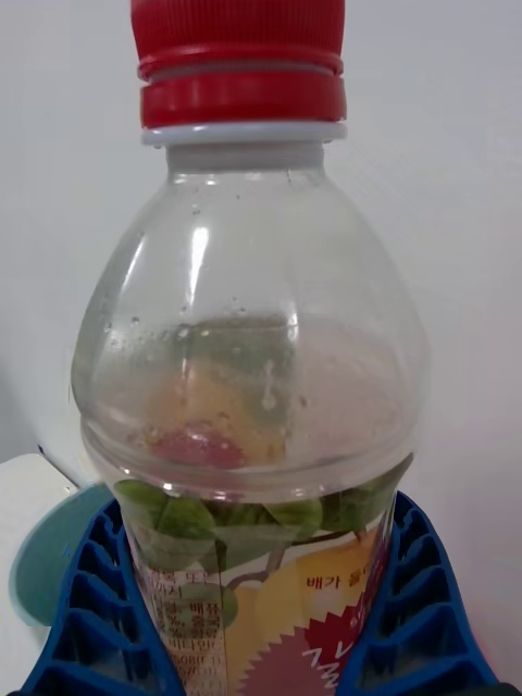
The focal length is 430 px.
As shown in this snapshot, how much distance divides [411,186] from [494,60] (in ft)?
0.174

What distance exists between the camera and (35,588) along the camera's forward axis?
29.2 centimetres

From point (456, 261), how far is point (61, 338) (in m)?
0.506

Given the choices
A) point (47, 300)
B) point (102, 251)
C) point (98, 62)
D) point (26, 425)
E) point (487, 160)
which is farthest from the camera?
point (26, 425)

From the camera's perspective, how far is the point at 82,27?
0.328 m

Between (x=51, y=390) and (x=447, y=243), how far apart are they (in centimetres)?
62.4

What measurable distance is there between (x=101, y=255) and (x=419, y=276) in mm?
317

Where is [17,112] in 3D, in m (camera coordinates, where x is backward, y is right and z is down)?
(-0.441, -0.249, -0.250)

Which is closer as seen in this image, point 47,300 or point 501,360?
point 501,360

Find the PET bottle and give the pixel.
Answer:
[256,359]

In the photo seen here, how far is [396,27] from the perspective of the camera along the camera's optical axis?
0.181m

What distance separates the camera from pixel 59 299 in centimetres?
52.1

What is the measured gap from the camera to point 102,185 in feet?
1.227

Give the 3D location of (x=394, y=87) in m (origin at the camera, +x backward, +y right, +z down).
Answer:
(-0.188, 0.061, -0.118)

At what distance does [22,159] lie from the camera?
46.8cm

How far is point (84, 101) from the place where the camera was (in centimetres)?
35.6

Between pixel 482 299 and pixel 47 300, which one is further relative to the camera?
pixel 47 300

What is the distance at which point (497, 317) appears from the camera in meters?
0.189
